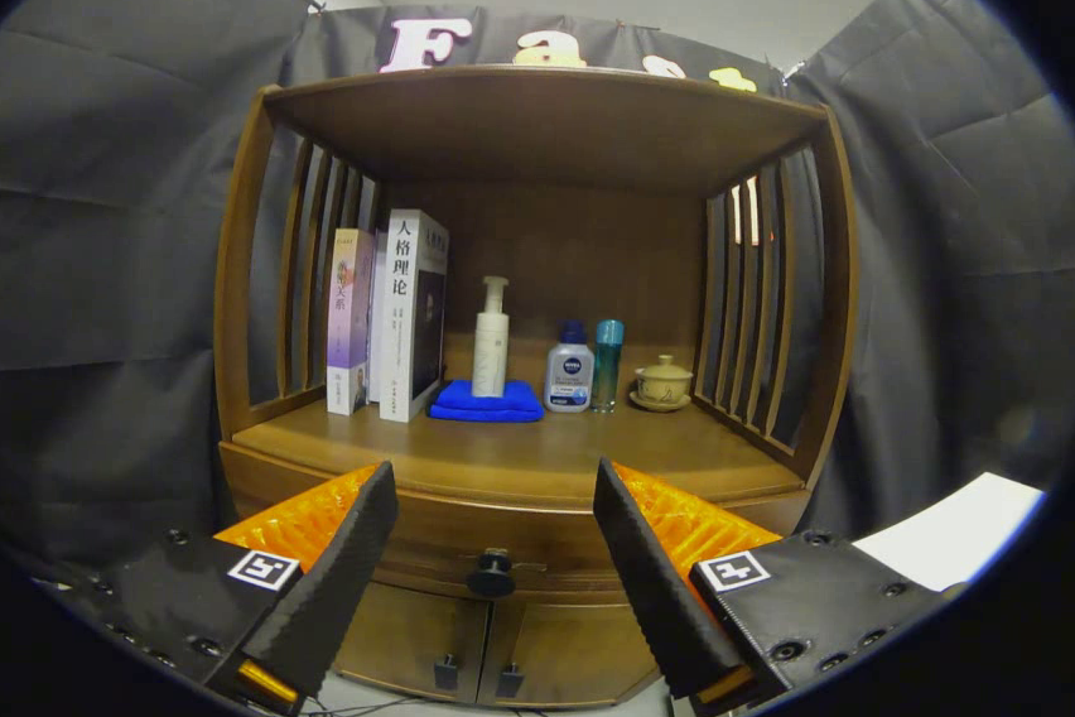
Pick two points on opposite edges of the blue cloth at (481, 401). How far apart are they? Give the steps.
Physical span ≈ 12.3 cm
Edge pixels: (434, 401), (538, 401)
Span in pixels = 538 - 434 = 104 px
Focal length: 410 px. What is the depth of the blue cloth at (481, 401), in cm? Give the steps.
Distance = focal length · physical span / span in pixels = 410 · 12.3 / 104 = 48.5 cm
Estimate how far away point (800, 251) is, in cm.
99.5
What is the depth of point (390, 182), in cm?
63.1
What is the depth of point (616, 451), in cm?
38.5
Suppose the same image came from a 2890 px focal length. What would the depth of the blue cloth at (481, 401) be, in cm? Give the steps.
Distance = focal length · physical span / span in pixels = 2890 · 12.3 / 104 = 341.8 cm
